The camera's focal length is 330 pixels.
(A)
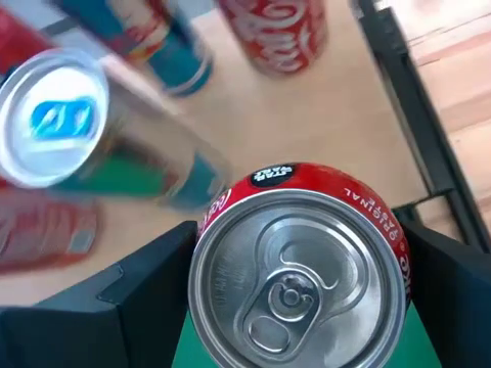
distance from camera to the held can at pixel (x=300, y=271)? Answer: 80 millimeters
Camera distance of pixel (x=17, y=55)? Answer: 188 millimeters
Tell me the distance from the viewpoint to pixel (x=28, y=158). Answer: 134 millimeters
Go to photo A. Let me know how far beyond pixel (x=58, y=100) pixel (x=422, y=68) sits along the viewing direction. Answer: 217 millimeters
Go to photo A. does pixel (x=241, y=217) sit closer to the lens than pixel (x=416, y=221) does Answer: yes
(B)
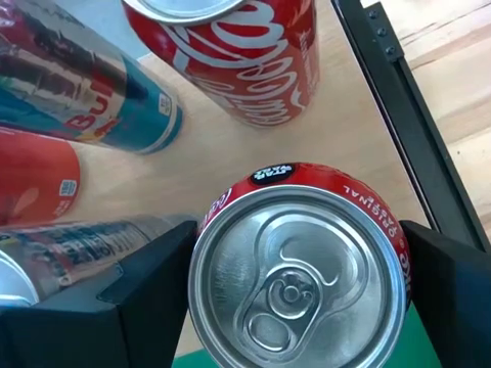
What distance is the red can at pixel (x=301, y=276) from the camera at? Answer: 81 millimeters
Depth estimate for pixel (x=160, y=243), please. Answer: 88 millimeters
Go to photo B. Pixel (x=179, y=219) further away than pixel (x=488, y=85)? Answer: no
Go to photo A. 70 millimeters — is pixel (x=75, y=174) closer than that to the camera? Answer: no
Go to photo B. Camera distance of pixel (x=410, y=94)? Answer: 309 millimeters
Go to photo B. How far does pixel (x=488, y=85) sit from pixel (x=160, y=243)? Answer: 346 millimeters
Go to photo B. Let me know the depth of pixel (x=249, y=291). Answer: 85 millimeters
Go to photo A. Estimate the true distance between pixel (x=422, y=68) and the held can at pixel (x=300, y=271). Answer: 358 millimeters
